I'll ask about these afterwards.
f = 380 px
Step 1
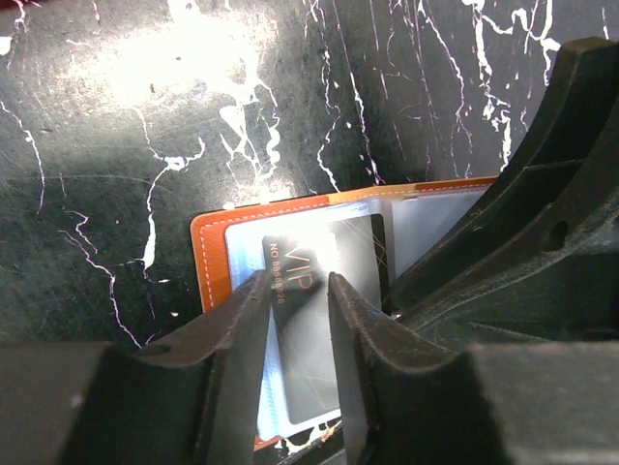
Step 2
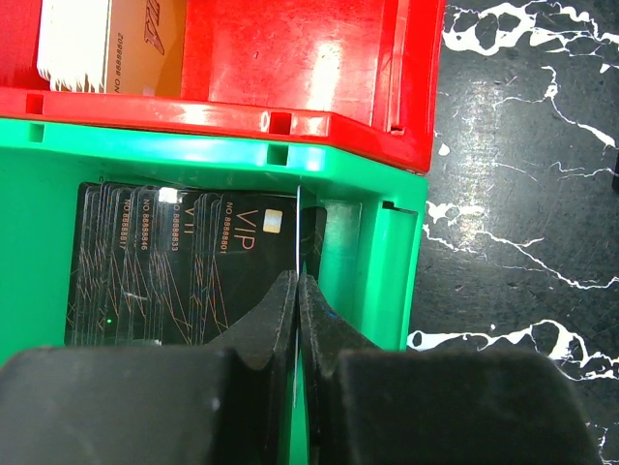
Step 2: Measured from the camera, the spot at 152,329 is 19 cm away.
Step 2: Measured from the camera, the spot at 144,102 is 13 cm away.
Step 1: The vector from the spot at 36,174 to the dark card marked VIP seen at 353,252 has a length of 12 cm.
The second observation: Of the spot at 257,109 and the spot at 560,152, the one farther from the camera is the spot at 560,152.
